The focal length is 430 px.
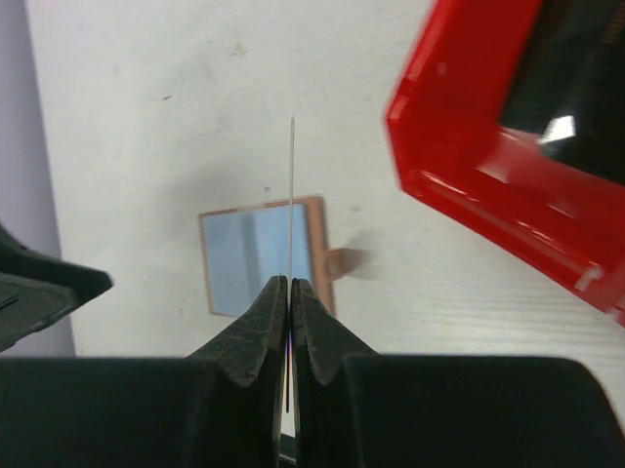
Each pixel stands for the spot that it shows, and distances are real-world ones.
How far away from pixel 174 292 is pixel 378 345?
27.3 centimetres

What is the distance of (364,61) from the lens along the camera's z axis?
29.5cm

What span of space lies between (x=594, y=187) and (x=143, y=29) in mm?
476

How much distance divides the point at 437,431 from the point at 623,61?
0.232m

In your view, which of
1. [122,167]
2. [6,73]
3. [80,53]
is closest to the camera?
[122,167]

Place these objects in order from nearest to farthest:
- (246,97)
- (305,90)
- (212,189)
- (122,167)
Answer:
(305,90) → (246,97) → (212,189) → (122,167)

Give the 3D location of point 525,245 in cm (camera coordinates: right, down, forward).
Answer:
(10.1, 0.5, 20.5)

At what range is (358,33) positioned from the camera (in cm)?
29.6

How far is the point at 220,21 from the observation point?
15.29 inches

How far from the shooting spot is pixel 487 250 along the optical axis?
25.3cm

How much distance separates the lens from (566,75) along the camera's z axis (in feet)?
0.693

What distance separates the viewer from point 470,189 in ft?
0.709

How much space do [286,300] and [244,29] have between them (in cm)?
32.6

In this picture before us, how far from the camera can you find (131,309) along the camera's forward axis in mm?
559

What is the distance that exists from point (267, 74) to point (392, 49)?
11.9cm

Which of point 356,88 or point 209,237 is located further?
point 209,237

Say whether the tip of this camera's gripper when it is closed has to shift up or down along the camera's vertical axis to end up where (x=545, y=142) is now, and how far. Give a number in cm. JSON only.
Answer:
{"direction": "up", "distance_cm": 6.5}

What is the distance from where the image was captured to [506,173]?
0.238 m

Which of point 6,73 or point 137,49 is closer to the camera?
point 137,49

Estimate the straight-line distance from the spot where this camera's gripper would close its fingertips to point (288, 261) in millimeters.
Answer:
201

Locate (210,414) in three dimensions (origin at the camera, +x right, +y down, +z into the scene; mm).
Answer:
(-8, 14, 32)

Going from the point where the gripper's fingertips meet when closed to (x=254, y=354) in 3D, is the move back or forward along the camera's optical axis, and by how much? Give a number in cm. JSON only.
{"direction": "back", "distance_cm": 7.1}

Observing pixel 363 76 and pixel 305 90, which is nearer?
pixel 363 76

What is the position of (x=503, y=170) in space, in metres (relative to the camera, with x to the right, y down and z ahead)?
(0.106, -0.036, 0.239)

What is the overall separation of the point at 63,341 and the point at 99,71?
480 millimetres

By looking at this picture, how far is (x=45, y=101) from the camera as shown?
70.4 cm

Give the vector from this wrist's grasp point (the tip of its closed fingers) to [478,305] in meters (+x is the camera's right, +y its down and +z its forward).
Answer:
(0.109, 0.026, 0.111)
